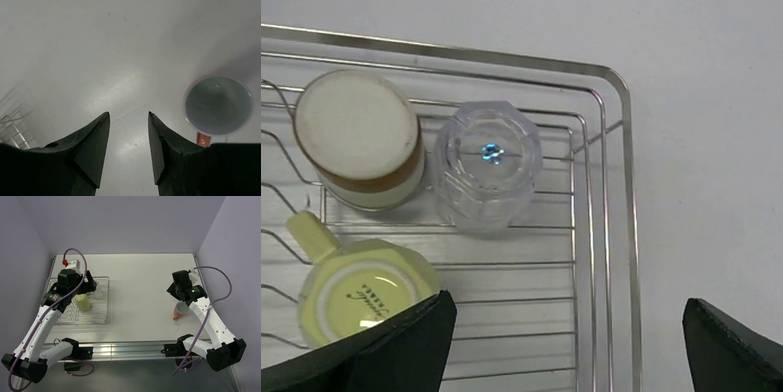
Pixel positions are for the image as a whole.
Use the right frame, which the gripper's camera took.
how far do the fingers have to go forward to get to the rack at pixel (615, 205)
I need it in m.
About 0.223 m, forward only.
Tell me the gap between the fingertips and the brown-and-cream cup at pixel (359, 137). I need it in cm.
That's about 18.3 cm.
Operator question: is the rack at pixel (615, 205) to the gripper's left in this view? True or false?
false
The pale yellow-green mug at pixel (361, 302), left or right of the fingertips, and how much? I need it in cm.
Something like 10.9 cm left.
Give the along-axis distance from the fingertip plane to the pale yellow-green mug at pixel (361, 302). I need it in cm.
Looks like 4.1 cm.
